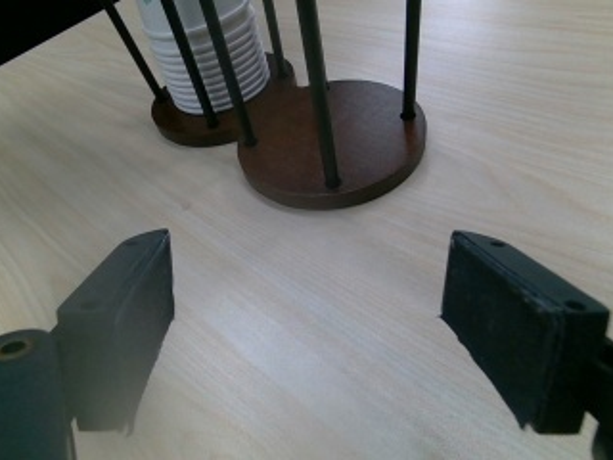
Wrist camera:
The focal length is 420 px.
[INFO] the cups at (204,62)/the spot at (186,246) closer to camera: the spot at (186,246)
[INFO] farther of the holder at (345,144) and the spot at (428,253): the holder at (345,144)
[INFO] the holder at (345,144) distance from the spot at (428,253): 3 inches
